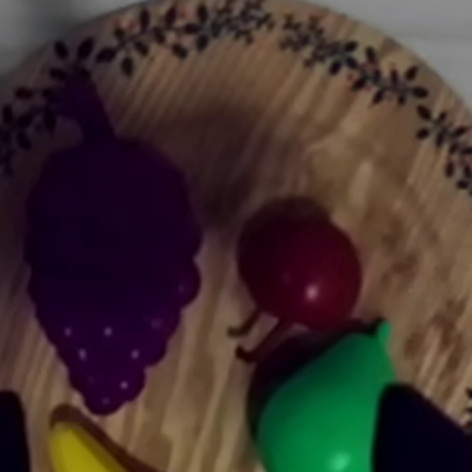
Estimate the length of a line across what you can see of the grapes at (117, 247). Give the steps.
Physical size ≈ 6.3 cm
Edges: (23, 247), (199, 247)
Size in pixels = 199 - 23 = 176 px
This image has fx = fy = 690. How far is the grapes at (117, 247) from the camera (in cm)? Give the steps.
Depth = focal length × physical size / size in pixels = 690 × 6.3 / 176 = 24.7 cm
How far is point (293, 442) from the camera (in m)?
0.27
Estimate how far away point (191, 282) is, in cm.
24.5
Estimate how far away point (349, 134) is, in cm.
29.7
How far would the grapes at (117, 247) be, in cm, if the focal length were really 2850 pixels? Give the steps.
Depth = focal length × physical size / size in pixels = 2850 × 6.3 / 176 = 102.0 cm
